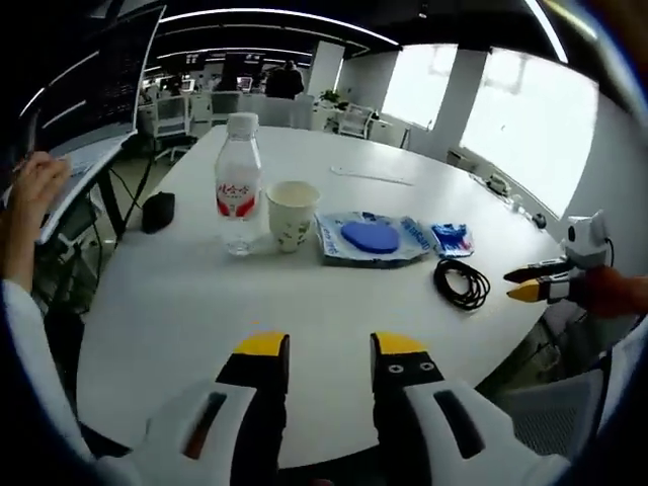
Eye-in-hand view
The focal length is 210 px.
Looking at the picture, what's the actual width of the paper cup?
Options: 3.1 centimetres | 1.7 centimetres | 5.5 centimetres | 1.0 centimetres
5.5 centimetres
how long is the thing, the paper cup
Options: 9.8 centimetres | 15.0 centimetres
9.8 centimetres
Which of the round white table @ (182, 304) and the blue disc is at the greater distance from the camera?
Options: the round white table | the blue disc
the blue disc
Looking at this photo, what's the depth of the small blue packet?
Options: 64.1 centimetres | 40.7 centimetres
40.7 centimetres
